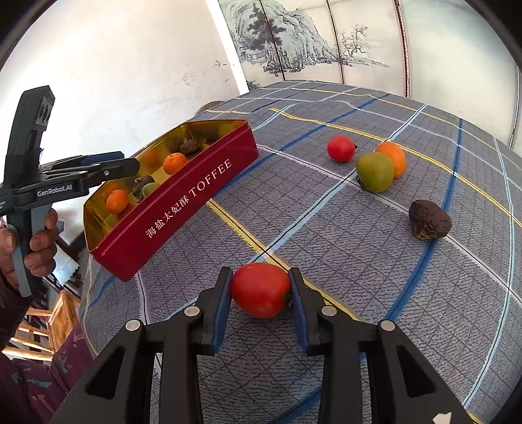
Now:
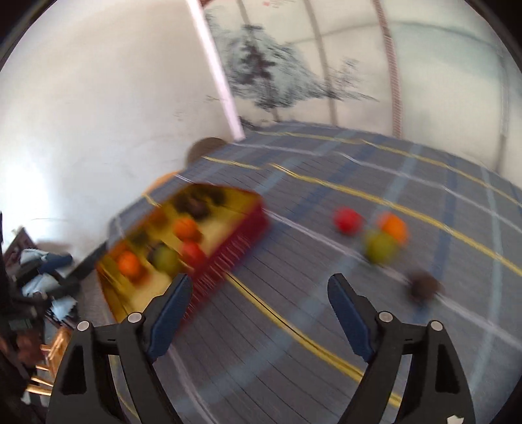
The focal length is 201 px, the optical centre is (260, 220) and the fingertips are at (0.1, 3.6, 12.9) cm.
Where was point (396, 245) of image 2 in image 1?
[394, 173]
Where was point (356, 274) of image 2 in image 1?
[346, 198]
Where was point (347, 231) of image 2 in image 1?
[340, 158]
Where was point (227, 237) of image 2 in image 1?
[207, 158]
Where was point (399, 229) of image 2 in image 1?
[398, 157]
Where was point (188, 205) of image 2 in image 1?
[181, 146]
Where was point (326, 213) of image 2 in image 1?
[320, 145]
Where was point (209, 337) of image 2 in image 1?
[175, 259]
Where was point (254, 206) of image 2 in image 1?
[240, 131]
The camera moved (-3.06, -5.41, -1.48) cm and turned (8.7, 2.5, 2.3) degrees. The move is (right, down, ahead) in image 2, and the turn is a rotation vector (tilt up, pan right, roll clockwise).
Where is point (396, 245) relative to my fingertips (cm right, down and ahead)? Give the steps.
In image 1: (394, 173)
Lens distortion: too large to triangulate
Depth by eye ≈ 16.8 cm
Right of the camera ≈ 13.7 cm
Down from the camera ≈ 2.5 cm
From the fingertips = (right, down, depth) - fingertips = (13.7, 2.5, 16.8) - (0.1, 3.6, 12.9) = (13.6, -1.1, 3.9) cm
Would closing now pinch that exact spot? no
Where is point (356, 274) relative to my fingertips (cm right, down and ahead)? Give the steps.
In image 1: (346, 198)
Lens distortion: too large to triangulate
Depth by eye ≈ 18.9 cm
Right of the camera ≈ 10.1 cm
Down from the camera ≈ 5.7 cm
From the fingertips = (right, down, depth) - fingertips = (10.1, 5.7, 18.9) - (0.1, 3.6, 12.9) = (10.0, 2.1, 6.0) cm
Would closing now pinch that exact spot? no
